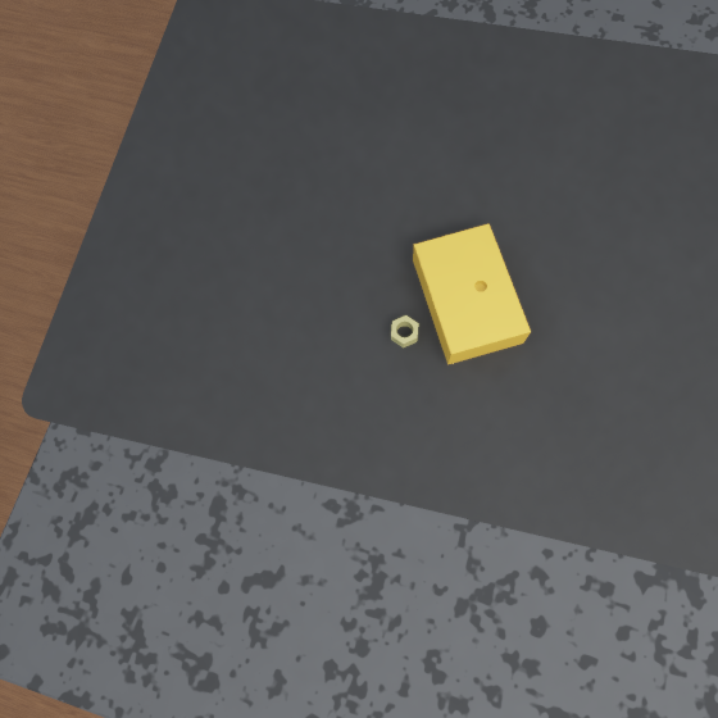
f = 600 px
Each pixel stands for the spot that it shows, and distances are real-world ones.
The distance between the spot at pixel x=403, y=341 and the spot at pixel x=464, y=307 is 4 cm.
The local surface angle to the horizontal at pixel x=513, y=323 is 0 degrees.
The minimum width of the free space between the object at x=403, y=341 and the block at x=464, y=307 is 1 cm.
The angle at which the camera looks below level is 73 degrees.
